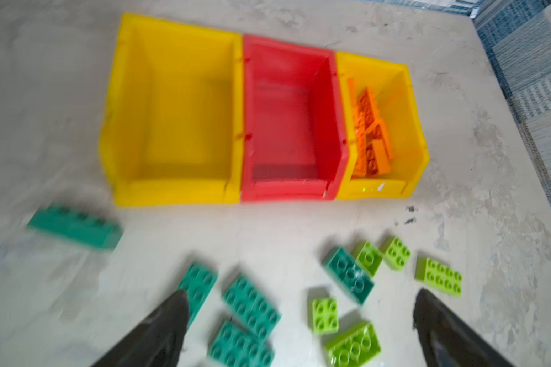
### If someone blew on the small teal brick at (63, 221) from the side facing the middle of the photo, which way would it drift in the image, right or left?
Left.

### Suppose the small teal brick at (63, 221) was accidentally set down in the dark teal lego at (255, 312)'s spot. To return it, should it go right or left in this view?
Left.

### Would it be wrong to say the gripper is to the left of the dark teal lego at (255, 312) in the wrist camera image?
Yes.

